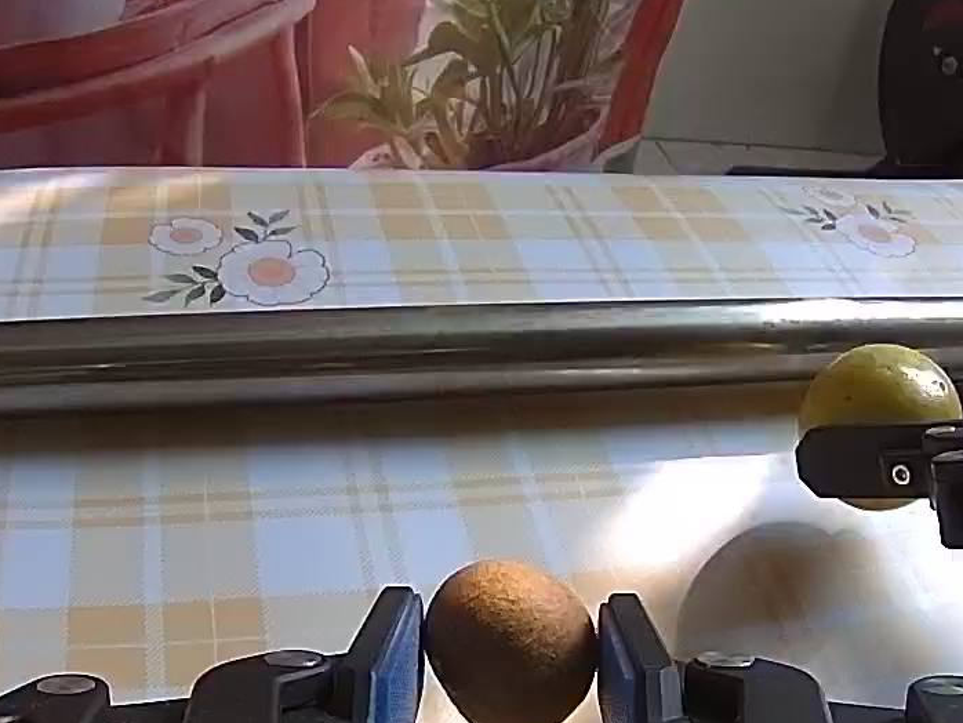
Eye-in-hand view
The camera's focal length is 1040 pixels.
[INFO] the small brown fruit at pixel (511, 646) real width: 2.4 cm.
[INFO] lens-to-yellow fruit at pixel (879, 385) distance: 25.8 cm.
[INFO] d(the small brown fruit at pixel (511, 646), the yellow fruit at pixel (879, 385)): 15.4 cm.
